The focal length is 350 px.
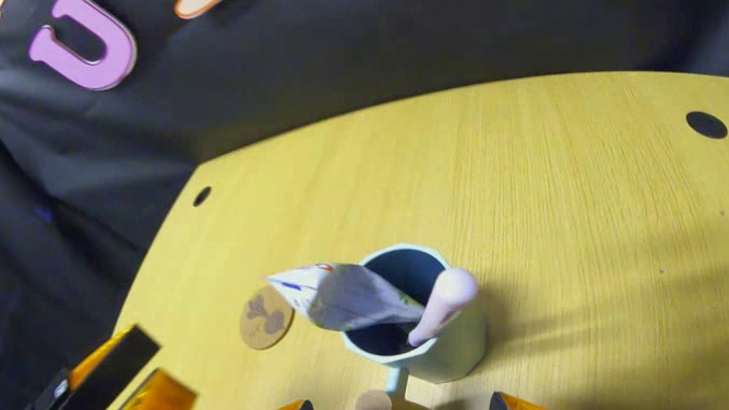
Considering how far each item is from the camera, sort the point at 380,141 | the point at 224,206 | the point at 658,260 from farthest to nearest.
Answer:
the point at 224,206 → the point at 380,141 → the point at 658,260

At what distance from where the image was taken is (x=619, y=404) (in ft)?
0.49

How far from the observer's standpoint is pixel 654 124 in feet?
0.94

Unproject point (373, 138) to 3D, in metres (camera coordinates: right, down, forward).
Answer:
(0.011, -0.114, 0.508)

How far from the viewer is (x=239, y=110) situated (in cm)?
57.9

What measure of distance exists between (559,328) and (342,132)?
1.508ft

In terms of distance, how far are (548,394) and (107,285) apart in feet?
4.01

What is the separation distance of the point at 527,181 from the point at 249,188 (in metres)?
0.45

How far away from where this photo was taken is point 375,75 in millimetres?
506

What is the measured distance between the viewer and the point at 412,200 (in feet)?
1.25

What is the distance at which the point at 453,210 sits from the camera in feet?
1.12

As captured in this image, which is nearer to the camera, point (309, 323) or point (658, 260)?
point (658, 260)

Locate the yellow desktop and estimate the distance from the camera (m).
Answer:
(590, 208), 0.267 m

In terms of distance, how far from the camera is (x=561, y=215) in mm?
277

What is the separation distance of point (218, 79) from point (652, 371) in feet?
2.27

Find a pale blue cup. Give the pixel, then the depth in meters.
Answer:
[461,356], 0.193 meters

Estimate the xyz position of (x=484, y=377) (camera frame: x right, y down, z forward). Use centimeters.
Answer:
(8.9, 14.4, 21.6)

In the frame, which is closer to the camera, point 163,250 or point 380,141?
point 380,141

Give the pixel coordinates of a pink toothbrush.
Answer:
(438, 299)

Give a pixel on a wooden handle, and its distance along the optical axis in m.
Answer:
(389, 408), 0.141 m

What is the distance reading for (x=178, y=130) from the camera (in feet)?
1.95

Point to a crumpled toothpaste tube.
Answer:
[341, 293]

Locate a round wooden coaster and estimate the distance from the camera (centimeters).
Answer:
(265, 317), 36.1 centimeters
